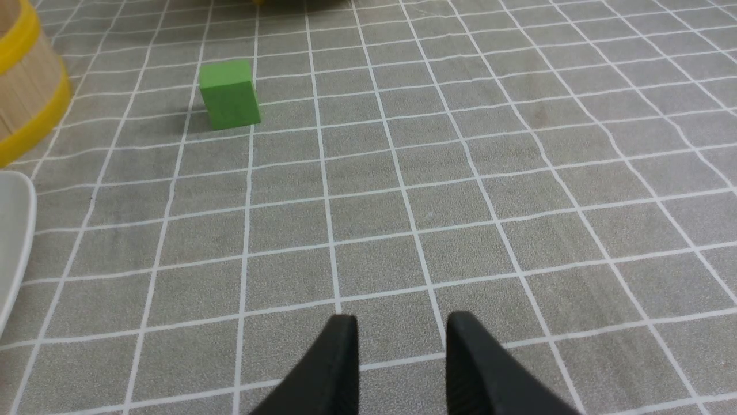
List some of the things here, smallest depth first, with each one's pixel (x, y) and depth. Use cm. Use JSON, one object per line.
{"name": "white plate", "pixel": [18, 195], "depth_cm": 30.5}
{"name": "green cube", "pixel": [228, 93], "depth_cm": 36.6}
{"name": "yellow wooden container", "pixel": [35, 95], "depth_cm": 37.8}

